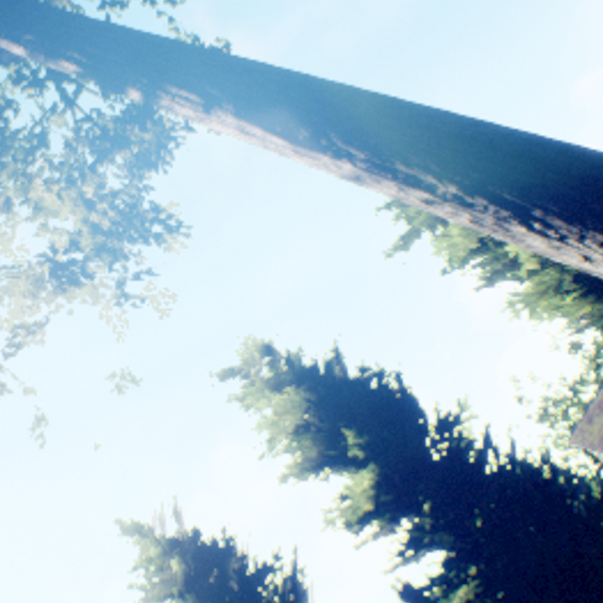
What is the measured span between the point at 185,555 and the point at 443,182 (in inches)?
627

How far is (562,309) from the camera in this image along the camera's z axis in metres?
17.9

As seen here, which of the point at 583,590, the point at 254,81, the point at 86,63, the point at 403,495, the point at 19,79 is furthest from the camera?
the point at 403,495

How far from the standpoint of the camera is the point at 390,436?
16.6m

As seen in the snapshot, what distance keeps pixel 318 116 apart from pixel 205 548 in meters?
15.7

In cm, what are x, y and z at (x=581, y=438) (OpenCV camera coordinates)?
(1701, 857, 5331)

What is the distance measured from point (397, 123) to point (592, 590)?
1289cm

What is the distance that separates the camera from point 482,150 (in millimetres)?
4294

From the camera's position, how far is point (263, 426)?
56.5ft

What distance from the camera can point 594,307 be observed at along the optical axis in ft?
59.6

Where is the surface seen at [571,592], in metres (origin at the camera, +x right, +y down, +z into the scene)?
(4.48, 5.05, 14.66)

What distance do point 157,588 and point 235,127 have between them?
15389 mm

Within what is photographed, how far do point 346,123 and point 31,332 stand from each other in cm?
701

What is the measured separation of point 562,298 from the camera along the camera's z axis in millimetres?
18583

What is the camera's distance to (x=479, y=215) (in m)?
4.32

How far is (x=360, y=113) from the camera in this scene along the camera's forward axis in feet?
15.1

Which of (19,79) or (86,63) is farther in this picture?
(19,79)

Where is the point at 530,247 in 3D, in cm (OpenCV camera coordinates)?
(115, -30, 429)

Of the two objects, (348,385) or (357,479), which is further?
(348,385)

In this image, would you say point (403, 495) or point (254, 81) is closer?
point (254, 81)

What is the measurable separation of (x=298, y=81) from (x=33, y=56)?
2654mm

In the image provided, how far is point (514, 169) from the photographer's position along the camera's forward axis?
420 cm

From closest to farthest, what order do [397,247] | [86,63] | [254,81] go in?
1. [254,81]
2. [86,63]
3. [397,247]
